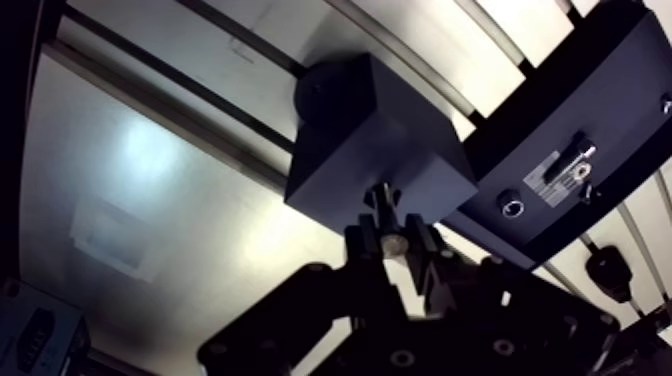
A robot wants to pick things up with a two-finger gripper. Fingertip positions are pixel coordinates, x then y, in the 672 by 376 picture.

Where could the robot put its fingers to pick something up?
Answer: [[552, 135], [596, 171]]

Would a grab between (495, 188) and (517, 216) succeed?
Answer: Yes

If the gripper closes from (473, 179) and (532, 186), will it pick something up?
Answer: No

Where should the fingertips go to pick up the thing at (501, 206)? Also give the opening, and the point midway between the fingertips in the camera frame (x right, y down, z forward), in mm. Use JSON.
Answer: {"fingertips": [[486, 212], [531, 190]], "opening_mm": 40, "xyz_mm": [146, 8, 273]}

